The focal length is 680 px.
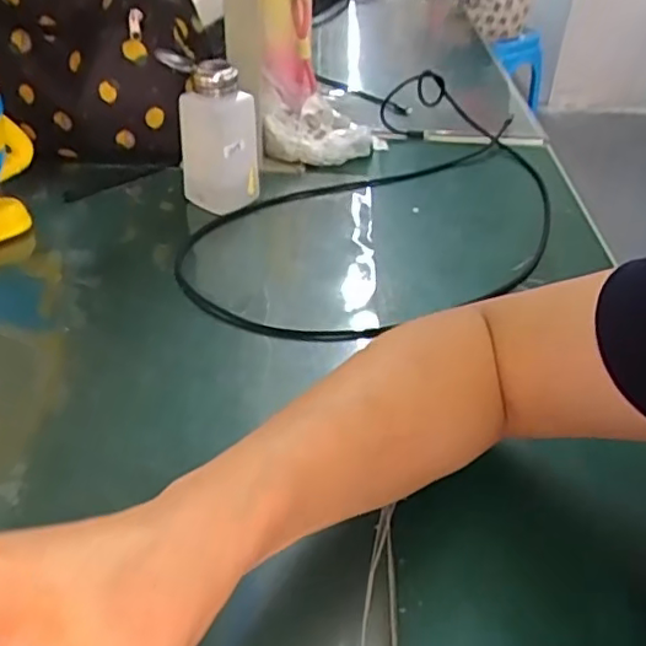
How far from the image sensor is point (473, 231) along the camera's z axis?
2.045 ft

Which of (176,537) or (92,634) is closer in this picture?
(92,634)

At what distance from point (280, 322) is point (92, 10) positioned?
1.217 feet

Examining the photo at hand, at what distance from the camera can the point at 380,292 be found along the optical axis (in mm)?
546

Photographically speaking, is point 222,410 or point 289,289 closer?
point 222,410

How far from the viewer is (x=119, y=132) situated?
0.68 meters

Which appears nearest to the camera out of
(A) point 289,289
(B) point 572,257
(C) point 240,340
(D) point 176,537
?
(D) point 176,537

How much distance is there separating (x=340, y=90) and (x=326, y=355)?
52.2 centimetres

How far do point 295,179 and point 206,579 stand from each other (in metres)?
0.53

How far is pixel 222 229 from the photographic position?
0.61m

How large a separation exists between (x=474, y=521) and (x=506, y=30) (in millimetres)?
2365

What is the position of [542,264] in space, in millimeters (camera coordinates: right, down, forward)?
(188, -50, 587)

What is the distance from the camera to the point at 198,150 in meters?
0.61

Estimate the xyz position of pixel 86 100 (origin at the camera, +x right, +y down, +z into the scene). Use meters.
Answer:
(-0.228, -0.215, 0.659)

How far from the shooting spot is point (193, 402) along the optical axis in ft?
1.44

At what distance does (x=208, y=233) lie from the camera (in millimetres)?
618

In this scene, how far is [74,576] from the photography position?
0.20 metres

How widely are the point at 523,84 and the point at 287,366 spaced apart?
2351 millimetres

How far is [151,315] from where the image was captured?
0.51m

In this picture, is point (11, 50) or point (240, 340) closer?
point (240, 340)

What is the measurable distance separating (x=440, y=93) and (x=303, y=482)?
64.7cm

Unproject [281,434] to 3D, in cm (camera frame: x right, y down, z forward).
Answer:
(-1.7, 4.5, 28.0)

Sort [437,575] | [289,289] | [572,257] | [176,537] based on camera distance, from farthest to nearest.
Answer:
[572,257]
[289,289]
[437,575]
[176,537]
